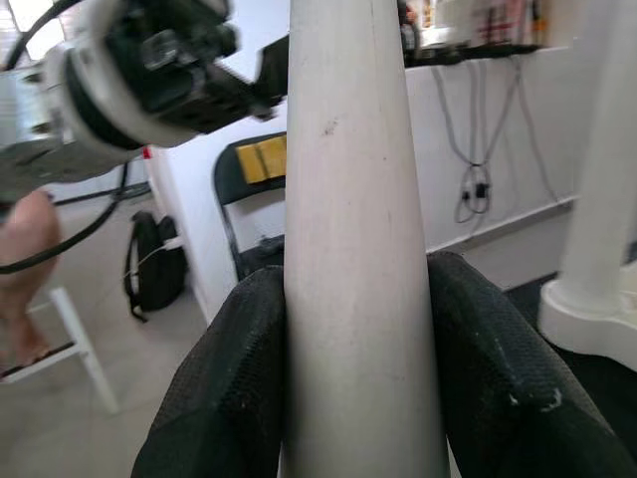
### Camera distance of point (x=303, y=385)?
A: 0.143 meters
B: 0.074 meters
B

### Estimate the real-world distance between point (x=370, y=126) and point (x=303, y=385).
A: 0.053 meters
B: 0.028 meters
A

### I'd like the distance from the camera to point (x=356, y=210).
A: 0.079 meters
B: 0.158 meters
A

### Find the distance between point (x=370, y=126) and the camera.
A: 0.040 meters
B: 0.084 meters
B

### Tell me if point (x=458, y=270) is farther away than point (x=203, y=65).
A: No
B: Yes
A

### What's the depth to point (x=284, y=322)?
A: 0.016 meters
B: 0.046 meters
C: 0.027 meters
D: 0.078 meters
D

